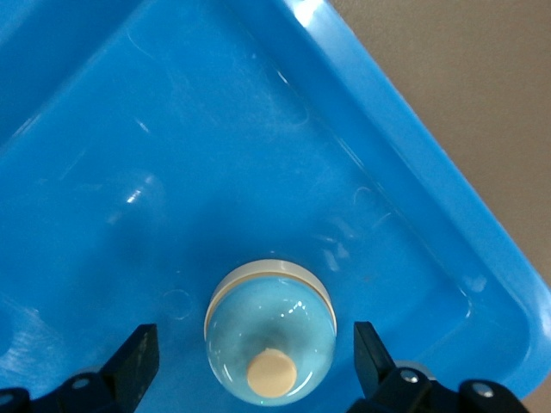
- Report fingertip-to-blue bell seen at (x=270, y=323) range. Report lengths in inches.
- 1.2 in
